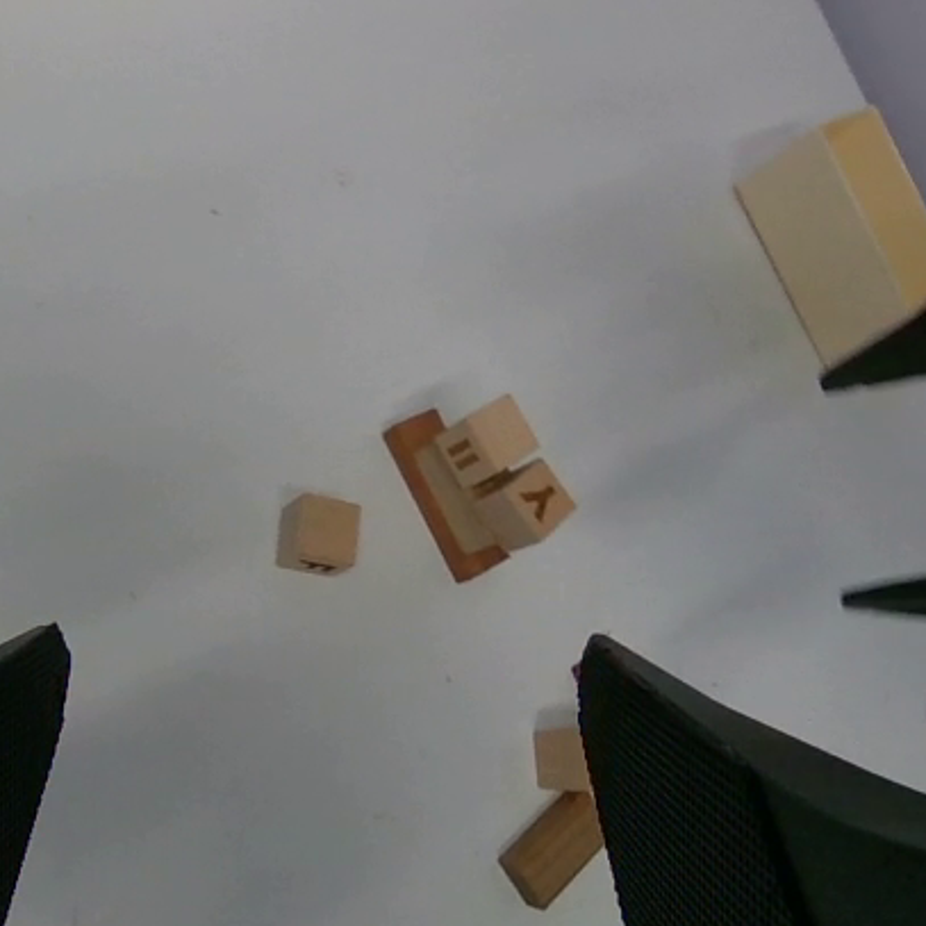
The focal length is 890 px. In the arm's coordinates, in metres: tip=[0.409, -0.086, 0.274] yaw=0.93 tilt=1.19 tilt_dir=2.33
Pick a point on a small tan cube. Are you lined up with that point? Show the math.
Small tan cube: at (317, 524)
Going straight down, the gripper lands at: (101, 734)
Error right in the picture ≈ 0.086 m
Error up in the picture ≈ 0.098 m
Picture right, in the arm's axes = (cos(yaw), sin(yaw)) = (cos(0.93), sin(0.93)) = (0.598, 0.802)
Picture up, in the arm's axes = (-sin(yaw), cos(yaw)) = (-0.802, 0.598)
Move = error right × picture right + error up × picture up = 0.086 × (0.598, 0.802) + 0.098 × (-0.802, 0.598) = (-0.027, 0.128) m
Target = tip + move = (0.409, -0.086) + (-0.027, 0.128) = (0.382, 0.042) m
Length of the move = √((-0.027)² + 0.128²) = 0.131 m
Lined up (within 0.02 m)? 0.131 ≥ 0.02, so no
